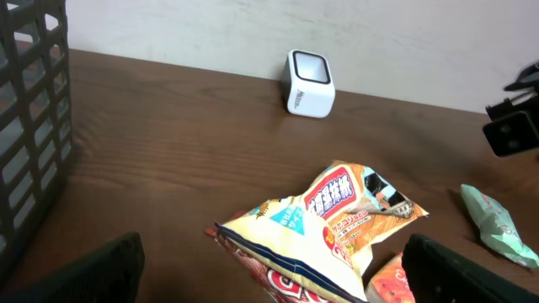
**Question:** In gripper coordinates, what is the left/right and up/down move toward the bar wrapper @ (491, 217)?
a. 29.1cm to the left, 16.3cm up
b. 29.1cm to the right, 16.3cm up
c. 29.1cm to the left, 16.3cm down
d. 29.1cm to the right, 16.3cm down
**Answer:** d.

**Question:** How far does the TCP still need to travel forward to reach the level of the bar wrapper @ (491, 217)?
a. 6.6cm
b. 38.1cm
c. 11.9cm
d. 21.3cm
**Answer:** d.

